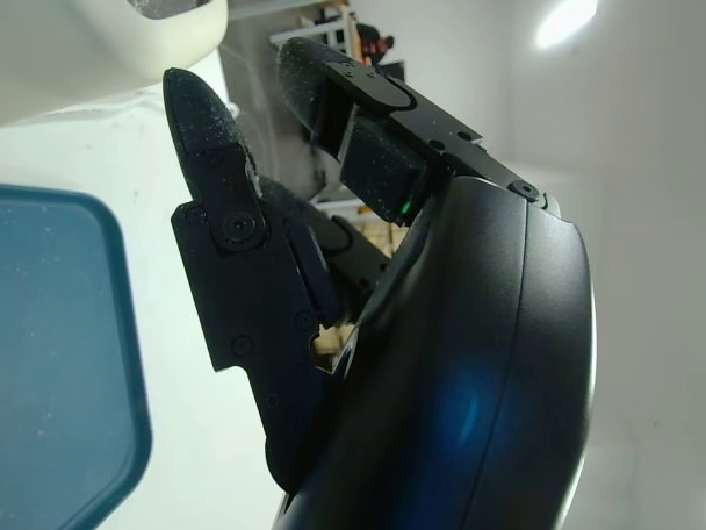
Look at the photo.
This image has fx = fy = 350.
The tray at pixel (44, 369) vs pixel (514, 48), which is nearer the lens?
The tray at pixel (44, 369)
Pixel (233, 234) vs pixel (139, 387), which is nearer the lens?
Pixel (233, 234)
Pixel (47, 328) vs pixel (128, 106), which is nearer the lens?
Pixel (47, 328)
